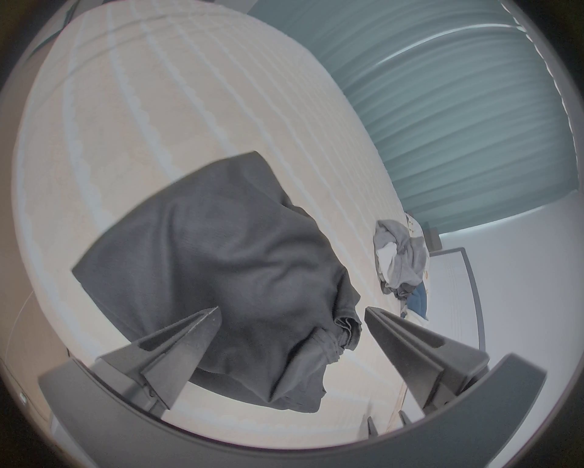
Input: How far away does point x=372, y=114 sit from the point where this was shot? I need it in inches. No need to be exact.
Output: 42 in.
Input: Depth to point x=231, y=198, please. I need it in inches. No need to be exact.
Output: 6 in.
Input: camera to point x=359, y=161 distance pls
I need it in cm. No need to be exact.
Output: 52 cm.
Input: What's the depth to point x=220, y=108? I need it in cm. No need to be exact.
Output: 17 cm.
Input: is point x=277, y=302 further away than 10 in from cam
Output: No.
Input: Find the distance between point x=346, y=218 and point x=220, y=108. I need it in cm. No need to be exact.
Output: 30 cm.
